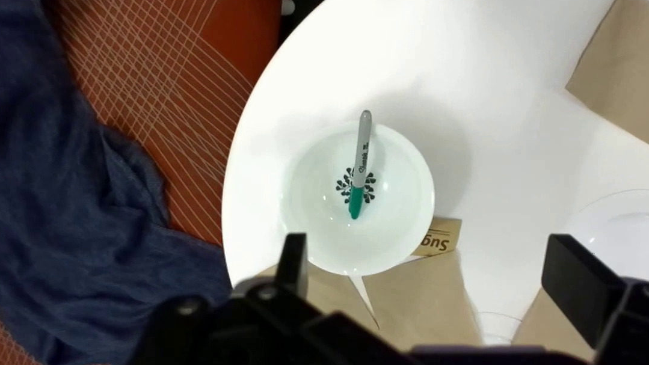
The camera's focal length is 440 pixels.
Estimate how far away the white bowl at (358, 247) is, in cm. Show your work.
Actual size ≈ 14.0 cm
Edges: (314, 142), (405, 258)
Size in pixels = sqrt((405 - 314)^2 + (258 - 142)^2) = 147 px
Distance from the camera = focal length * actual size / size in pixels = 440 * 14.0 / 147 = 41.9 cm
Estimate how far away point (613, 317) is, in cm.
9.8
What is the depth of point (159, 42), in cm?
70.1
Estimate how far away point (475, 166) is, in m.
0.465
